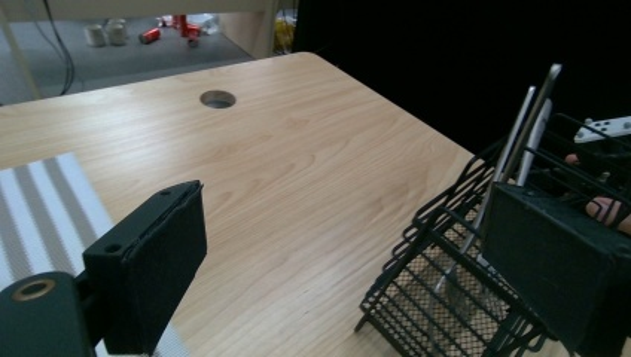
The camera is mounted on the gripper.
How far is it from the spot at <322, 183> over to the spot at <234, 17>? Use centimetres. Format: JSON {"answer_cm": 211.2}
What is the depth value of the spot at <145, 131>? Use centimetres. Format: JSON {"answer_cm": 37.5}
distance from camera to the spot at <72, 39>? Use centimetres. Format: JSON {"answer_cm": 184.7}
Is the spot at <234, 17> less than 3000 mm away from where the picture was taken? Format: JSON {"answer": true}
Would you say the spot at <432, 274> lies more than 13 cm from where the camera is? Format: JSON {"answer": true}
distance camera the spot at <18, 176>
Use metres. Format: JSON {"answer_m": 0.298}
